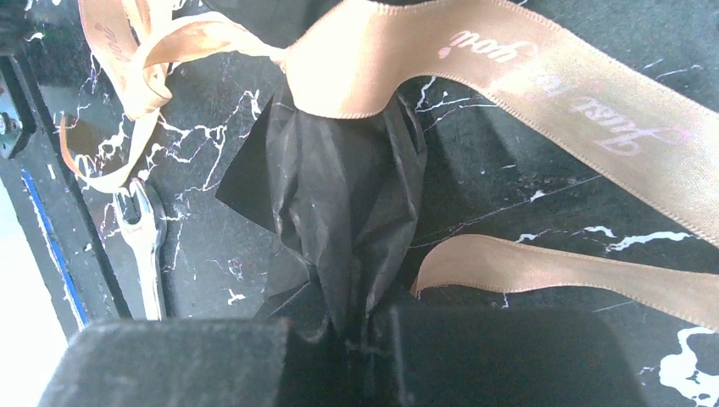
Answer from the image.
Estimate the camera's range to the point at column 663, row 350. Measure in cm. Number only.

10.6

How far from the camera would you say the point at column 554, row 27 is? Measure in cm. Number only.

10.2

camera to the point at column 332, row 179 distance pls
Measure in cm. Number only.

8.6

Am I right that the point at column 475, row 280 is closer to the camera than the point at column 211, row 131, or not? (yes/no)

Yes

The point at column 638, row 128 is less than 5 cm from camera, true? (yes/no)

No

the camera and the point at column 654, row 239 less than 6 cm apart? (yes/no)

No

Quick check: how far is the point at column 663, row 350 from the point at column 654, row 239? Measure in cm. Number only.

3.3

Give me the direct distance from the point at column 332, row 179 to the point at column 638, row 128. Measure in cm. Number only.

8.3

